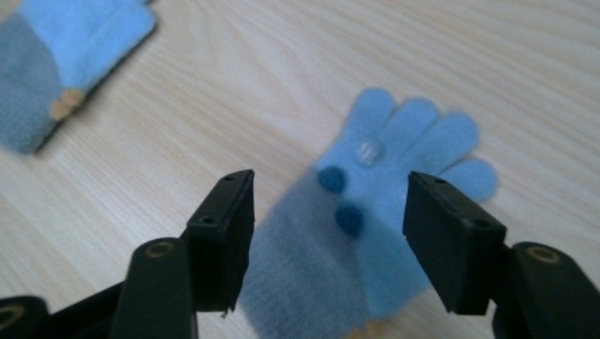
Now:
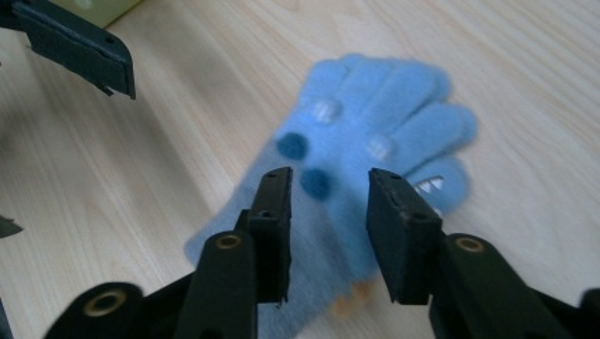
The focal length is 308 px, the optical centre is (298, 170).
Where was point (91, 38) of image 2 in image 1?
moved
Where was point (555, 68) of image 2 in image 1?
out of view
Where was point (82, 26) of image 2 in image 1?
moved
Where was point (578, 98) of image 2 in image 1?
out of view
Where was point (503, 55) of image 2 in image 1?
out of view
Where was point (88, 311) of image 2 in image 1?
on the gripper
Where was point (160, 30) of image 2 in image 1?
out of view
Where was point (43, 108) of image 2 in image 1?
out of view
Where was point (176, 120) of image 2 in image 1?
out of view
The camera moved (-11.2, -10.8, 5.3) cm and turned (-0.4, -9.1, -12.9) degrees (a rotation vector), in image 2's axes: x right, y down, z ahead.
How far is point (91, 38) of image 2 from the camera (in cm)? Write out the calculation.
Same point in image 1: it moved, so can't triangulate
Estimated depth ≈ 11.5 cm
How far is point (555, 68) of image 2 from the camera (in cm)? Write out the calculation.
Same point in image 1: out of view, so can't triangulate
Estimated depth ≈ 13.9 cm
